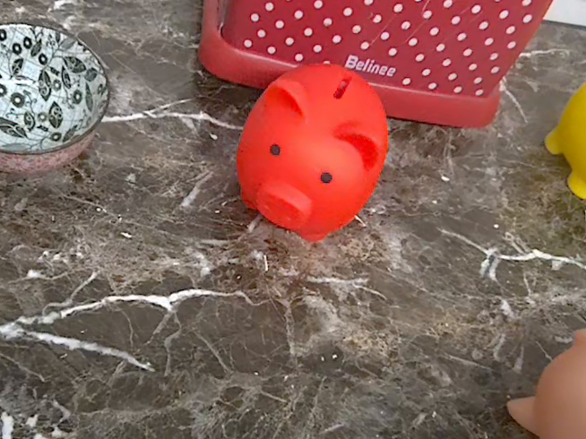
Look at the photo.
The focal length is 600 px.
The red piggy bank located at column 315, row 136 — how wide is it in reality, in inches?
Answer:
3.7 inches
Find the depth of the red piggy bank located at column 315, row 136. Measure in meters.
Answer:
The depth is 0.385 meters.
